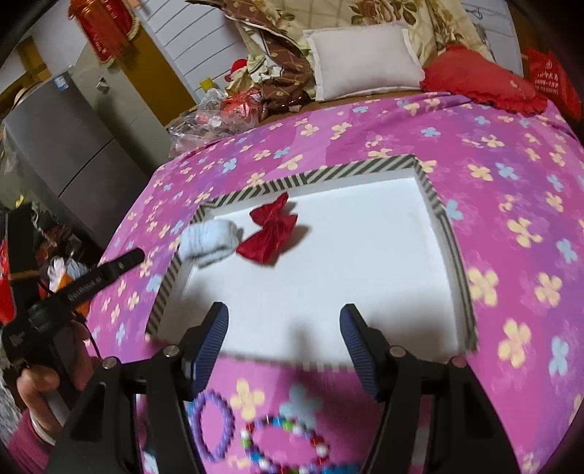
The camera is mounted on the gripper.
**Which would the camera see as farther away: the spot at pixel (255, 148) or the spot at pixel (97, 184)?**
spot at pixel (97, 184)

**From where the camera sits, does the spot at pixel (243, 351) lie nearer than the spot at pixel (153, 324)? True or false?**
true

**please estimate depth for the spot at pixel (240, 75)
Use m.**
0.738

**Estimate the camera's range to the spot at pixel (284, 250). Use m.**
0.262

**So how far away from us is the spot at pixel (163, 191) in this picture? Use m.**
0.610

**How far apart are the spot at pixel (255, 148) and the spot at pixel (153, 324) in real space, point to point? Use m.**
0.436

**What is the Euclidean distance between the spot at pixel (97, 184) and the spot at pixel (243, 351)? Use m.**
1.365

